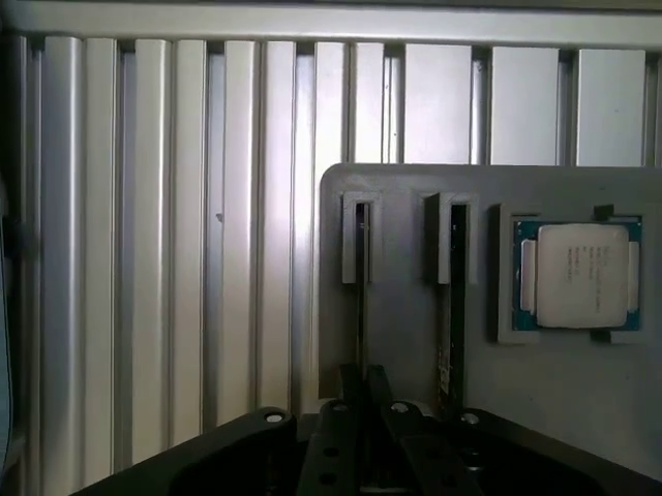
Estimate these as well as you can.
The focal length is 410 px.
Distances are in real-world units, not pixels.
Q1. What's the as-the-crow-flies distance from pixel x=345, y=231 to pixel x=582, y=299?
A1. I'd say 3.9 inches.

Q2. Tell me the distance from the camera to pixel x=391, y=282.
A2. Close to 6.9 inches.

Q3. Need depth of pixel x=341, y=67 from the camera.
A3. 7.2 inches.

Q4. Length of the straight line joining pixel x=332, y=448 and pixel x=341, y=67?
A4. Best guess: 6.2 inches.

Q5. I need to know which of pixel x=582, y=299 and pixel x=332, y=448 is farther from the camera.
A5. Pixel x=582, y=299 lies farther out.

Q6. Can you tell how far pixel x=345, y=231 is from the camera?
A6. Roughly 6.3 inches.

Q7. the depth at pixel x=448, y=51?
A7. Looks like 7.2 inches.

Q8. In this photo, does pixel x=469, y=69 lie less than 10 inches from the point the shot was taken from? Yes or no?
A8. yes

